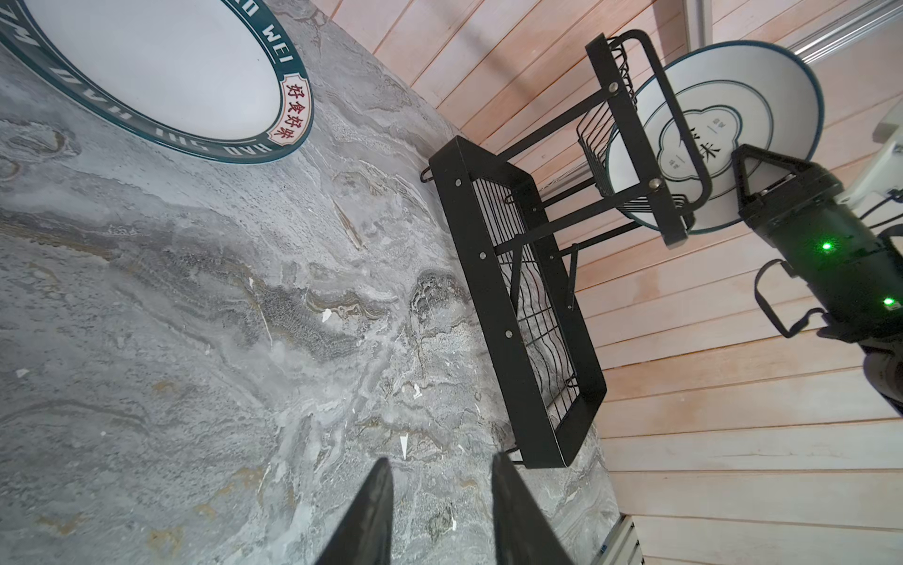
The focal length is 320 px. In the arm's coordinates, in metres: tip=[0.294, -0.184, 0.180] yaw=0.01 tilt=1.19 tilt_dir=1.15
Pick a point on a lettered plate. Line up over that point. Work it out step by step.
Lettered plate: at (146, 62)
Spot straight below the gripper: (237, 487)
Gap right in the image ≈ -0.135 m
Gap up in the image ≈ 0.244 m
Image right, in the arm's axes = (cos(yaw), sin(yaw)) = (cos(0.01), sin(0.01)) = (1.000, 0.010)
Image up, in the arm's axes = (-sin(yaw), cos(yaw)) = (-0.010, 1.000)
Move = gap right × image right + gap up × image up = -0.135 × (1.000, 0.010) + 0.244 × (-0.010, 1.000) = (-0.137, 0.243) m
New position = tip + move = (0.294, -0.184) + (-0.137, 0.243) = (0.157, 0.059) m
Length of the move = √((-0.137)² + 0.243²) = 0.279 m
Lined up already (within 0.02 m)? 0.279 ≥ 0.02, so no
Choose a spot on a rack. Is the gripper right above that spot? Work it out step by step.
Rack: at (493, 302)
Spot straight below the gripper: (237, 487)
Gap right in the image ≈ 0.215 m
Gap up in the image ≈ 0.182 m
Image right, in the arm's axes = (cos(yaw), sin(yaw)) = (cos(0.01), sin(0.01)) = (1.000, 0.010)
Image up, in the arm's axes = (-sin(yaw), cos(yaw)) = (-0.010, 1.000)
Move = gap right × image right + gap up × image up = 0.215 × (1.000, 0.010) + 0.182 × (-0.010, 1.000) = (0.213, 0.184) m
New position = tip + move = (0.294, -0.184) + (0.213, 0.184) = (0.507, 0.000) m
Length of the move = √(0.213² + 0.184²) = 0.281 m
Lined up (within 0.02 m)? 0.281 ≥ 0.02, so no
